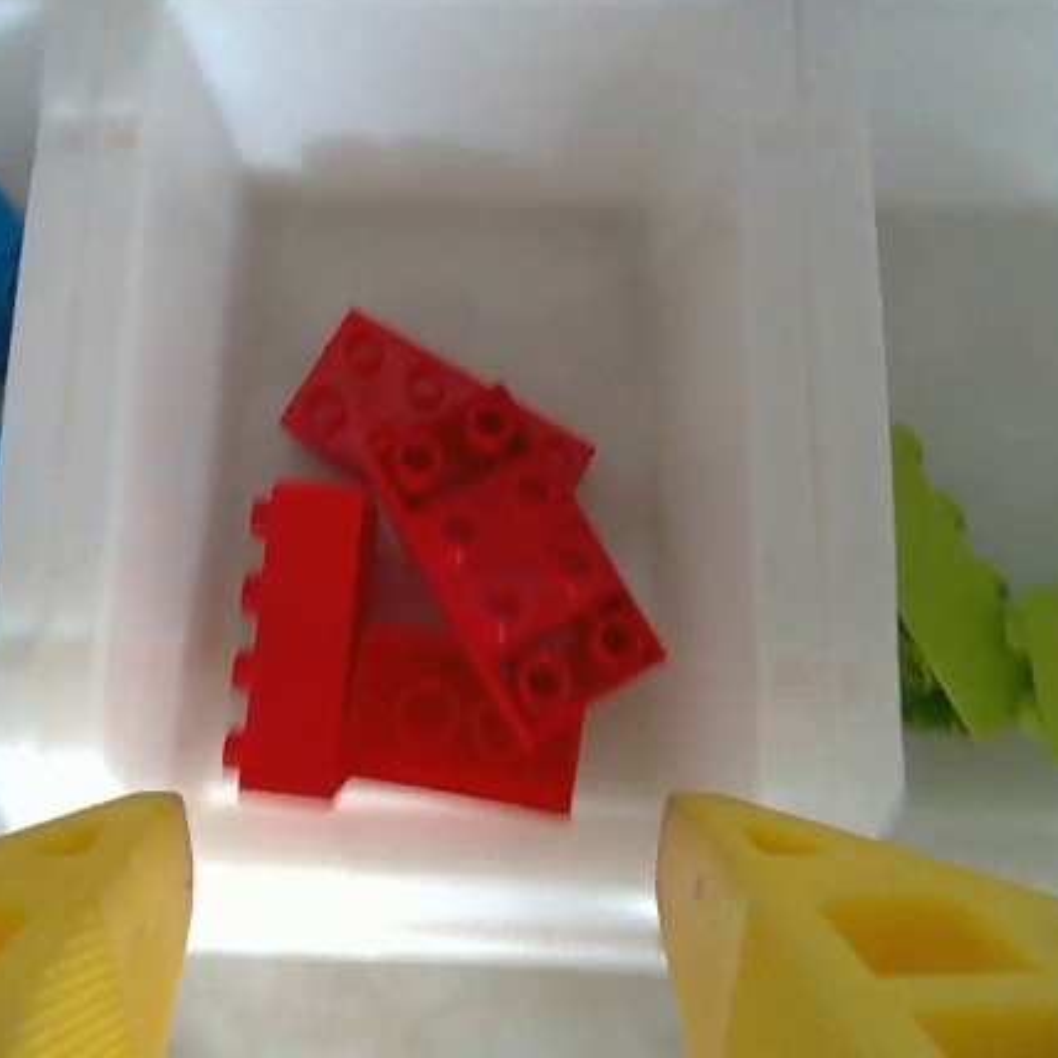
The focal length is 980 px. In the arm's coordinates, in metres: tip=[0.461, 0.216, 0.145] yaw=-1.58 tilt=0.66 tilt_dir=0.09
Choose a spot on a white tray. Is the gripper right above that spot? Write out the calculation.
White tray: at (77, 367)
Going straight down, the gripper lands at: (461, 756)
Error right in the picture ≈ -0.061 m
Error up in the picture ≈ 0.066 m
Picture right, in the arm's axes = (cos(yaw), sin(yaw)) = (cos(-1.58), sin(-1.58)) = (-0.009, -1.000)
Picture up, in the arm's axes = (-sin(yaw), cos(yaw)) = (1.000, -0.009)
Move = error right × picture right + error up × picture up = -0.061 × (-0.009, -1.000) + 0.066 × (1.000, -0.009) = (0.067, 0.060) m
New position = tip + move = (0.461, 0.216) + (0.067, 0.060) = (0.528, 0.276) m
Distance to move = √(0.067² + 0.060²) = 0.090 m
Lined up (within 0.02 m)? 0.090 ≥ 0.02, so no
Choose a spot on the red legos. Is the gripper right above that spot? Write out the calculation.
Red legos: at (458, 552)
Going straight down, the gripper lands at: (461, 756)
Error right in the picture ≈ 0.001 m
Error up in the picture ≈ 0.039 m
Picture right, in the arm's axes = (cos(yaw), sin(yaw)) = (cos(-1.58), sin(-1.58)) = (-0.009, -1.000)
Picture up, in the arm's axes = (-sin(yaw), cos(yaw)) = (1.000, -0.009)
Move = error right × picture right + error up × picture up = 0.001 × (-0.009, -1.000) + 0.039 × (1.000, -0.009) = (0.039, -0.001) m
New position = tip + move = (0.461, 0.216) + (0.039, -0.001) = (0.500, 0.215) m
Distance to move = √(0.039² + (-0.001)²) = 0.039 m
Lined up (within 0.02 m)? 0.039 ≥ 0.02, so no
